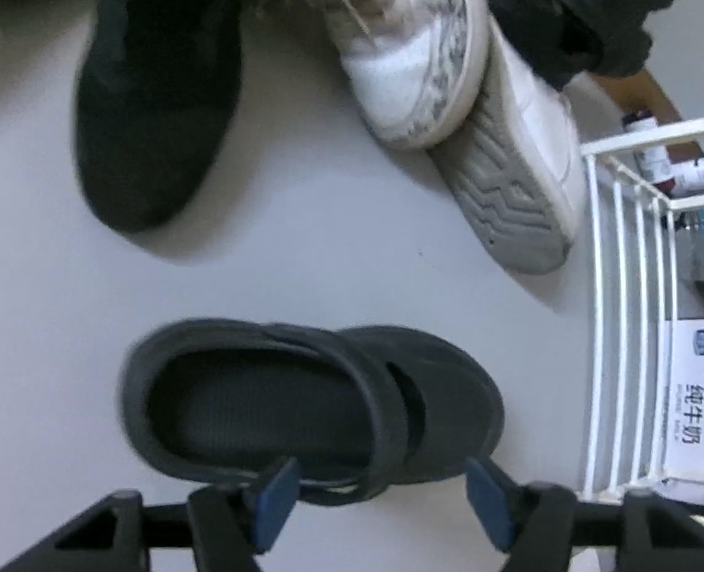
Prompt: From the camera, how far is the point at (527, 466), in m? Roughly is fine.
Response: approximately 0.43 m

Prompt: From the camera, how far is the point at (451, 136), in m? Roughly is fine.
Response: approximately 0.37 m

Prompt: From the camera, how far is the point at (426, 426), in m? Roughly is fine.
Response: approximately 0.27 m

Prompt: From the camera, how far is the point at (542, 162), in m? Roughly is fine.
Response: approximately 0.35 m

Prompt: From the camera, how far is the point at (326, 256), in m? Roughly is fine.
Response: approximately 0.34 m

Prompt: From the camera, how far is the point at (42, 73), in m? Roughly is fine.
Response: approximately 0.25 m

